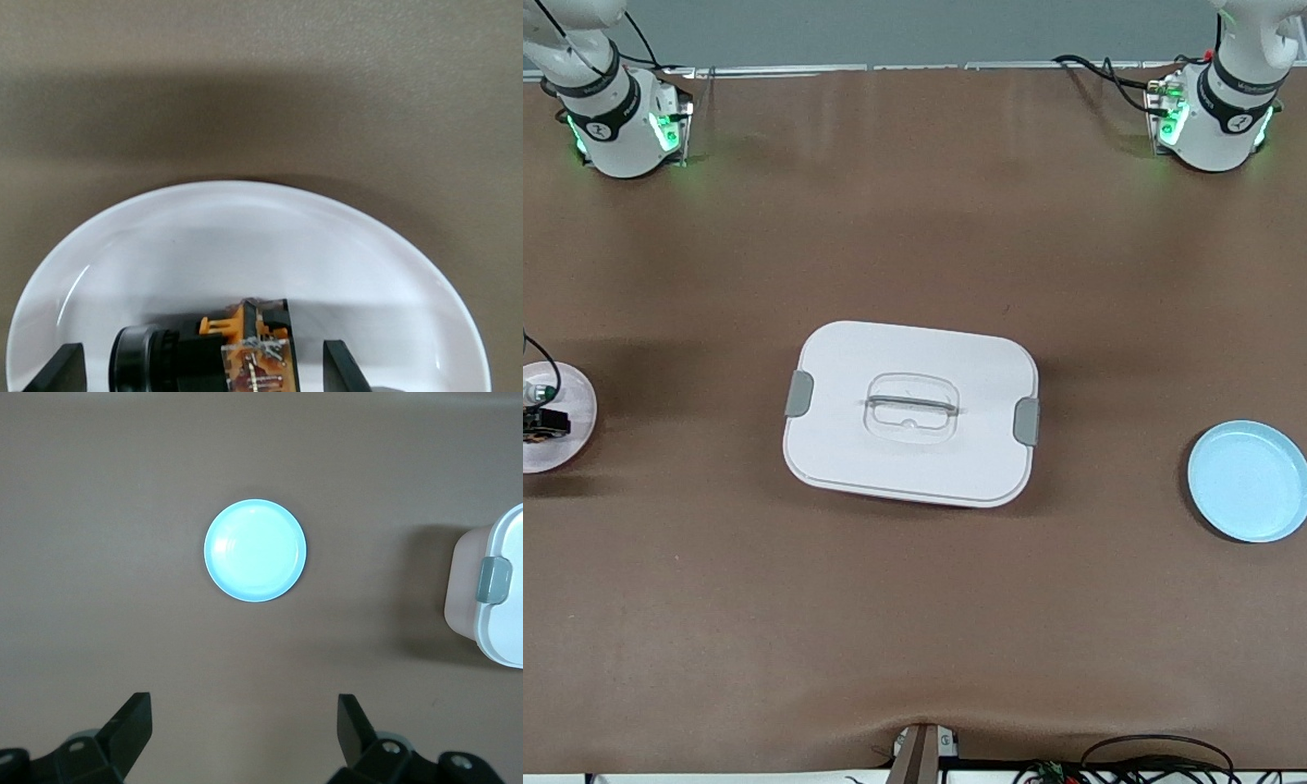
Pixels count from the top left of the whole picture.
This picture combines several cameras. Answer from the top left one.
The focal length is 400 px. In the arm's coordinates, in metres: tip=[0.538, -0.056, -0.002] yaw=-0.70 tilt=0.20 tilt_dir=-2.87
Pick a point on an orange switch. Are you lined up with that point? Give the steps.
Orange switch: at (206, 374)
Going straight down, the gripper lands at: (203, 348)
Gap right in the image ~ 0.006 m
Gap up in the image ~ 0.009 m (as if seen from straight overhead; perspective puts the point's pixel below the landing spot)
Image right, in the arm's axes = (cos(yaw), sin(yaw)) = (cos(-0.70), sin(-0.70)) = (0.765, -0.644)
Image up, in the arm's axes = (-sin(yaw), cos(yaw)) = (0.644, 0.765)
Move = gap right * image right + gap up * image up = 0.006 * (0.765, -0.644) + 0.009 * (0.644, 0.765) = (0.010, 0.003) m
Goal = tip + move = (0.538, -0.056) + (0.010, 0.003) = (0.548, -0.053) m
Distance to move = sqrt(0.010**2 + 0.003**2) = 0.010 m
Lined up (within 0.02 m)? 0.010 < 0.02, so yes
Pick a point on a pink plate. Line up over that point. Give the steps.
Pink plate: at (249, 205)
Going straight down, the gripper lands at: (203, 348)
Gap right in the image ~ 0.019 m
Gap up in the image ~ 0.062 m
Image right, in the arm's axes = (cos(yaw), sin(yaw)) = (cos(-0.70), sin(-0.70)) = (0.765, -0.644)
Image up, in the arm's axes = (-sin(yaw), cos(yaw)) = (0.644, 0.765)
Move = gap right * image right + gap up * image up = 0.019 * (0.765, -0.644) + 0.062 * (0.644, 0.765) = (0.054, 0.035) m
Goal = tip + move = (0.538, -0.056) + (0.054, 0.035) = (0.592, -0.021) m
Distance to move = sqrt(0.054**2 + 0.035**2) = 0.064 m
Already lined up (within 0.02 m)? 0.064 >= 0.02, so no
